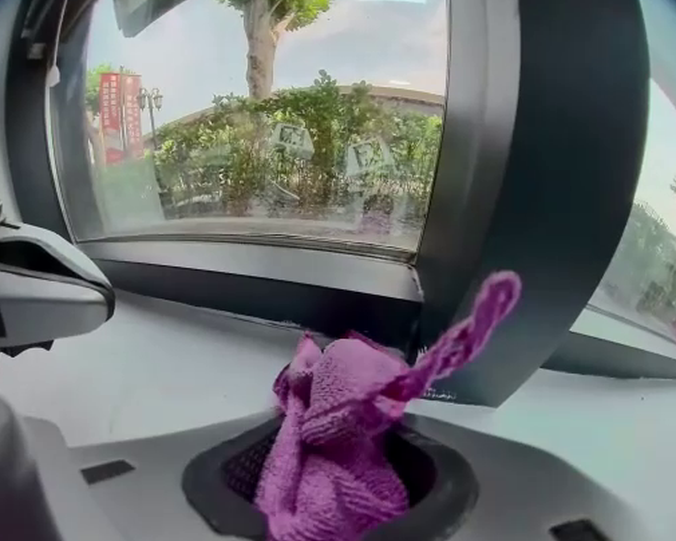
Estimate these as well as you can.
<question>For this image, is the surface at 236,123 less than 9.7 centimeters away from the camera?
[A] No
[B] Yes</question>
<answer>A</answer>
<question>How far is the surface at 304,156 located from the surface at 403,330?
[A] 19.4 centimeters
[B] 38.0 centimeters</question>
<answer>A</answer>
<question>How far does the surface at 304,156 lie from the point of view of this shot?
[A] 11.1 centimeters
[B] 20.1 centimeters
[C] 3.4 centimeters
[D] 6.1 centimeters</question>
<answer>B</answer>
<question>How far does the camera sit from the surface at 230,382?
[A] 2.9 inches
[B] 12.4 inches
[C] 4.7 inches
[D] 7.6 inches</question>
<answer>C</answer>
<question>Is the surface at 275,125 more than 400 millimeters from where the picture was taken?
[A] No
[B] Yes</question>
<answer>A</answer>
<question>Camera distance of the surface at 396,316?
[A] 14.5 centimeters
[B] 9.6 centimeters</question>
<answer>A</answer>
